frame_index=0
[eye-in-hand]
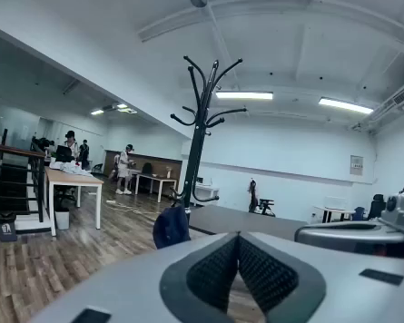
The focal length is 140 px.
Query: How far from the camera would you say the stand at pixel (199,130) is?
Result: Approximately 0.60 m.
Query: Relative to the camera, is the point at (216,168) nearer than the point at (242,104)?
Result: no
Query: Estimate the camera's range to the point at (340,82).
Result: Looks like 1.64 m.
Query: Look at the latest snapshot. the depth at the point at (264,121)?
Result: The point at (264,121) sits about 3.49 m away.
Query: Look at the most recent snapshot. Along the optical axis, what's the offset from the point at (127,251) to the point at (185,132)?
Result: Just about 2.54 m.
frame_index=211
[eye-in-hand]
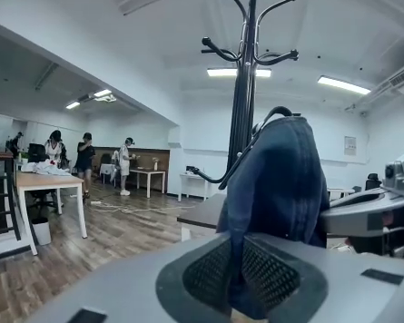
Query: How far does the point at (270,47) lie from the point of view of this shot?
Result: Estimated at 1.94 m.
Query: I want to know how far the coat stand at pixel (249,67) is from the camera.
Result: That's 0.30 m.
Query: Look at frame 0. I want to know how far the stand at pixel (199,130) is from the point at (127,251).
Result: It's about 1.81 m.
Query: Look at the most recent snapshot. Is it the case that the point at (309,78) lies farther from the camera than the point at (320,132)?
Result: no
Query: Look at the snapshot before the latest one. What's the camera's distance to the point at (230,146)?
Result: Estimated at 3.87 m.
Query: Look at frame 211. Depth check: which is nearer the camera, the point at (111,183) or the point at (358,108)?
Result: It's the point at (358,108).
